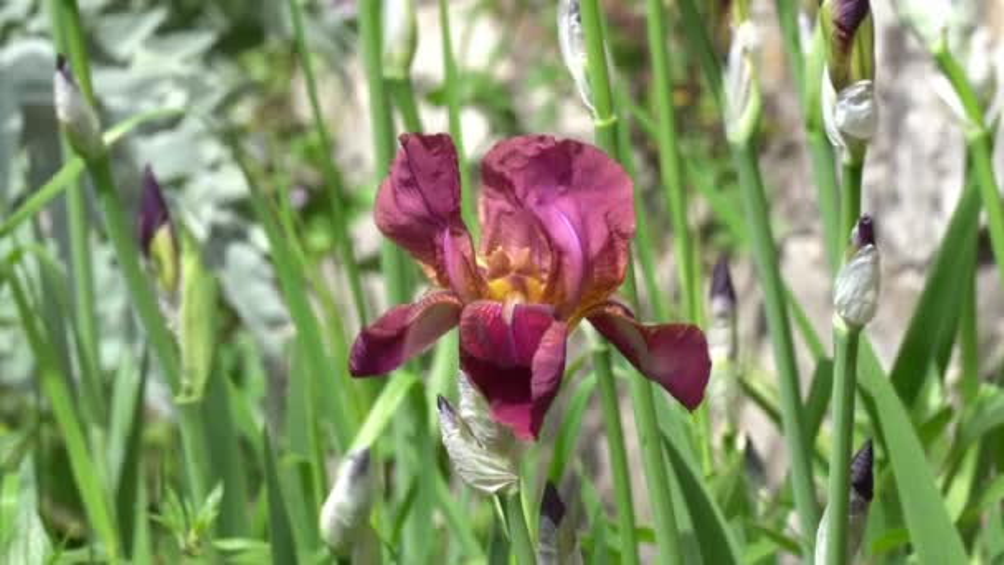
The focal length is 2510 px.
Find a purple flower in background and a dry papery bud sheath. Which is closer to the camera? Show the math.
Purple flower in background: at (520, 273), depth ~ 71.2 cm
Dry papery bud sheath: at (724, 349), depth ~ 94.2 cm
Compare the depths: 71.2 < 94.2
Closer: purple flower in background
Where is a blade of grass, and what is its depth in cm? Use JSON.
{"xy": [66, 423], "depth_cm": 95.3}
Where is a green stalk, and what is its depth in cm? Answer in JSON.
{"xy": [776, 332], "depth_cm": 83.3}
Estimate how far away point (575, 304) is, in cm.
70.7
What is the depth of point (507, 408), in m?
0.685
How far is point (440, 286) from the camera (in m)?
0.720
